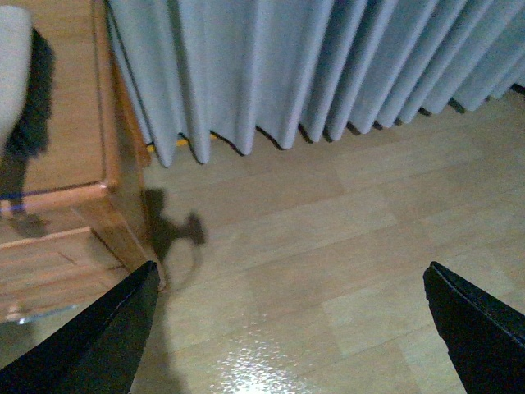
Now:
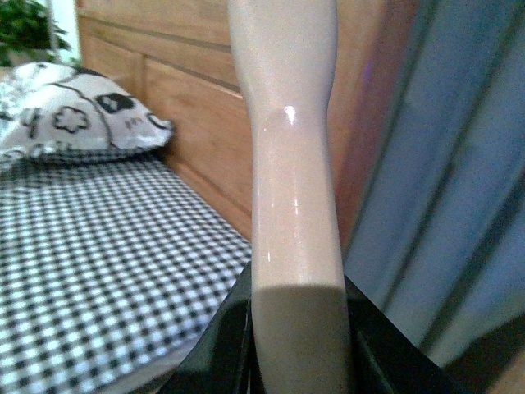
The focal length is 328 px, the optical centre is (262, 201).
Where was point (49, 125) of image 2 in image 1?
out of view
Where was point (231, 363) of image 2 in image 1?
on the gripper
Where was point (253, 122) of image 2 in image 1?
moved
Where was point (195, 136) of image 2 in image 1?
out of view
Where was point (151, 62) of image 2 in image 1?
out of view
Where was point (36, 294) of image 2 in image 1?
out of view
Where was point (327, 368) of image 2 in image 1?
moved
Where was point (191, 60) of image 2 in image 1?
out of view
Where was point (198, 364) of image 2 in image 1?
on the gripper
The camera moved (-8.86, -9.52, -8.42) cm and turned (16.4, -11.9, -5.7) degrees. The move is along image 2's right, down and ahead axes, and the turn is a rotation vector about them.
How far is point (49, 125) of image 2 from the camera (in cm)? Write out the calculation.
In image 1: out of view, so can't triangulate
Depth by eye ≈ 69.1 cm
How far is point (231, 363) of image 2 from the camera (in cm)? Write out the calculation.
In image 1: it moves with the camera, so can't triangulate
Depth by eye ≈ 6.1 cm
